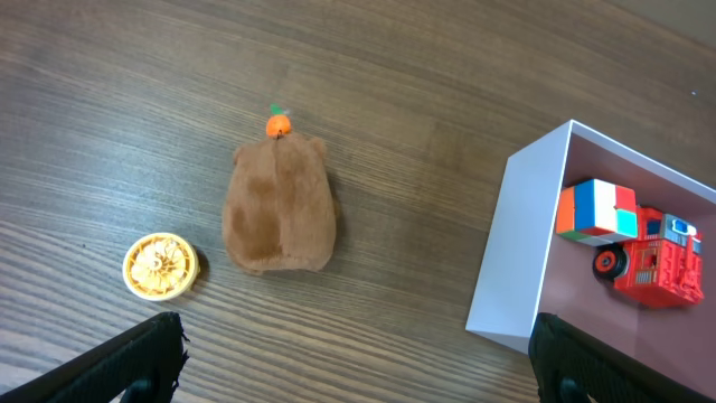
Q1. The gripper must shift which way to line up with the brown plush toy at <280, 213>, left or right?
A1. That's left.

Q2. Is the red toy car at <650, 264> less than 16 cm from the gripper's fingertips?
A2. no

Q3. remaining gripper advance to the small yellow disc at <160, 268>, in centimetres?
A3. About 15 cm.

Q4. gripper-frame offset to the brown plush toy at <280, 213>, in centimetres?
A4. The TCP reaches the brown plush toy at <280, 213> after a tool-frame translation of 5 cm left, 4 cm down and 15 cm forward.

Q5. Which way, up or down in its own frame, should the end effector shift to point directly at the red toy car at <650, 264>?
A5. In gripper coordinates, pointing straight at the red toy car at <650, 264> requires the gripper to move down.

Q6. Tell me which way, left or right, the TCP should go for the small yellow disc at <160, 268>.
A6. Hmm, left.

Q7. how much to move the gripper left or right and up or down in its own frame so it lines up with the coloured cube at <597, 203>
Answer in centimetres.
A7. The alignment correction needed for the coloured cube at <597, 203> in the end effector's frame is 22 cm right and 8 cm down.

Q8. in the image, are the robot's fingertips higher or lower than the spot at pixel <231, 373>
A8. The robot's fingertips are higher in the image.

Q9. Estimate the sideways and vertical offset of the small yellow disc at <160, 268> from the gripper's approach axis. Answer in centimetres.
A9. It's 15 cm left and 9 cm down in the gripper's frame.

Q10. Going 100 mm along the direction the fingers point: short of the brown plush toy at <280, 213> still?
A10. yes

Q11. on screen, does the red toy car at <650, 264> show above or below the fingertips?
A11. In the image, the red toy car at <650, 264> is above the fingertips.

